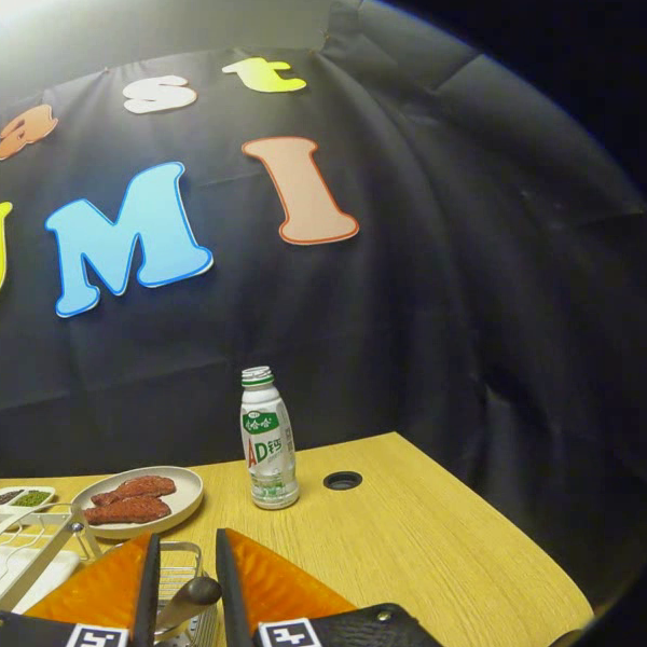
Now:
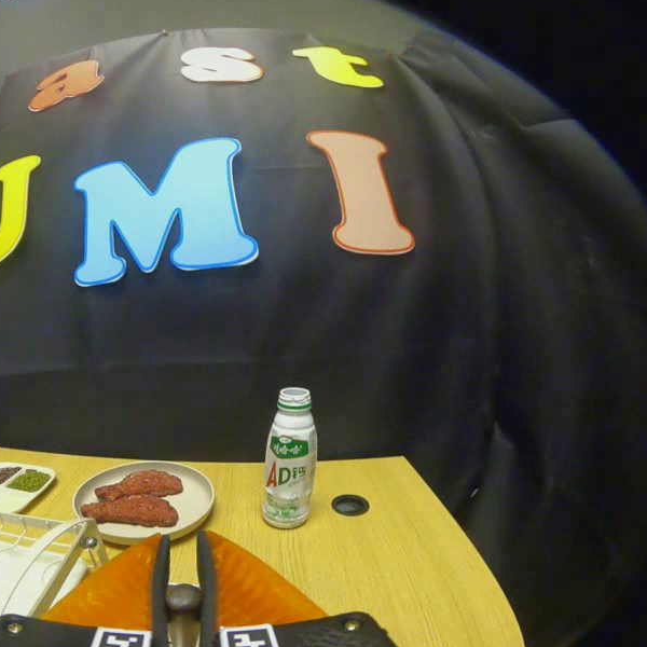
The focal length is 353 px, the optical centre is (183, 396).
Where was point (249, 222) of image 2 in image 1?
[202, 234]
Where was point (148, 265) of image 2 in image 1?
[119, 289]
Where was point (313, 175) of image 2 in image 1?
[253, 182]
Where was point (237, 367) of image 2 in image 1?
[214, 369]
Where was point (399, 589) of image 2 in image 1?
[403, 548]
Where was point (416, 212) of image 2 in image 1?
[355, 198]
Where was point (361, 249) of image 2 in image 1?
[308, 241]
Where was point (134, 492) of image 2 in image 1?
[128, 495]
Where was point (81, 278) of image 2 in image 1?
[62, 310]
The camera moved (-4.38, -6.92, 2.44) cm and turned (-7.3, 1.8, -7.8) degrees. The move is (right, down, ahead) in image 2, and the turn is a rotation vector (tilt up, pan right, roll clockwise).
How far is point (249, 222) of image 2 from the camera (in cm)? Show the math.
Match in image 1: (202, 234)
Lens distortion: too large to triangulate
Estimated depth ≈ 50.7 cm
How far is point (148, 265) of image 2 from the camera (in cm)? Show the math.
Match in image 1: (119, 289)
Lens distortion: too large to triangulate
Estimated depth ≈ 57.8 cm
